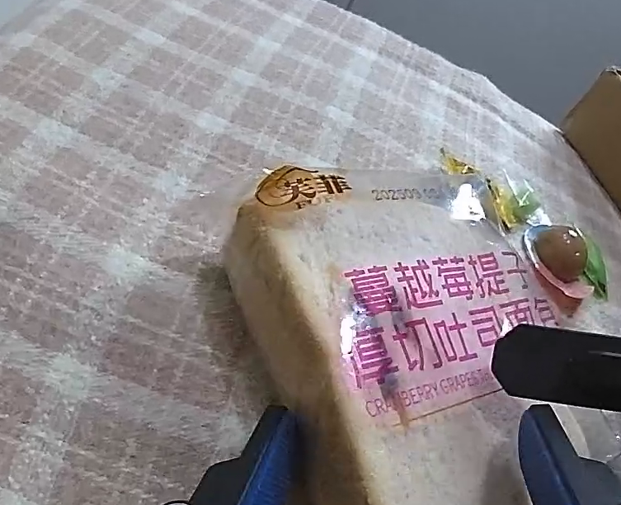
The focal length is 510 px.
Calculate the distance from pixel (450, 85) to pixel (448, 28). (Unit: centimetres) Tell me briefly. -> 45.3cm
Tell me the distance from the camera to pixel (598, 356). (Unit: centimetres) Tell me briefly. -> Roughly 9.9cm from the viewpoint.
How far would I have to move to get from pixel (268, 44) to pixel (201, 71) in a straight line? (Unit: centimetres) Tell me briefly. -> Roughly 4.9cm.
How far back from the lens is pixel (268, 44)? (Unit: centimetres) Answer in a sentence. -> Pixel (268, 44) sits about 24.6cm away.
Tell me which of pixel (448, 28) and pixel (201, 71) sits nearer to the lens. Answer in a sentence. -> Pixel (201, 71) is in front.
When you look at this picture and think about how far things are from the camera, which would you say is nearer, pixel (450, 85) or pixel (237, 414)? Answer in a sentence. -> Pixel (237, 414) is nearer.
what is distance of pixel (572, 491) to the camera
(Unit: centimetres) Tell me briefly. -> Approximately 7.2cm.
